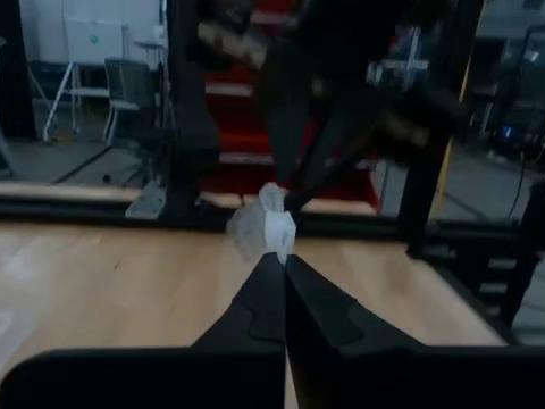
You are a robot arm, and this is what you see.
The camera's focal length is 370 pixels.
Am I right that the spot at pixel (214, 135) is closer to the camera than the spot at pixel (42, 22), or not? yes
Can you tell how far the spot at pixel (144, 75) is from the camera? roughly 2.84 m
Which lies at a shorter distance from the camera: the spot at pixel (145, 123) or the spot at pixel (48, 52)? the spot at pixel (145, 123)
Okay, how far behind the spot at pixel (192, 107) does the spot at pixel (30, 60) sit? roughly 3.44 m
